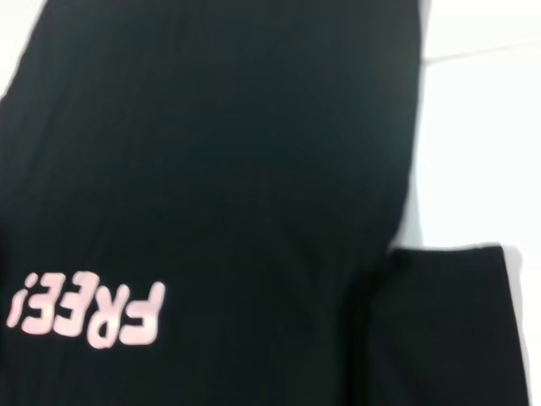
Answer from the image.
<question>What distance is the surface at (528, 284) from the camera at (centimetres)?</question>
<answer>27.6 centimetres, roughly.</answer>
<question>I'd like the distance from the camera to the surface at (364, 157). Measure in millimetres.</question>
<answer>The camera is 355 millimetres from the surface at (364, 157).</answer>
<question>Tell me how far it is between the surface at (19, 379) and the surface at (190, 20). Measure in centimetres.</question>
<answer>Roughly 36.8 centimetres.</answer>
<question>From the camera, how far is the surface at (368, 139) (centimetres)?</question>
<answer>It's roughly 36.0 centimetres from the lens.</answer>
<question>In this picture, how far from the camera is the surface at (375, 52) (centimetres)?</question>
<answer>Roughly 39.0 centimetres.</answer>
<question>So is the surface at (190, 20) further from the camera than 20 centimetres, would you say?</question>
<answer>yes</answer>
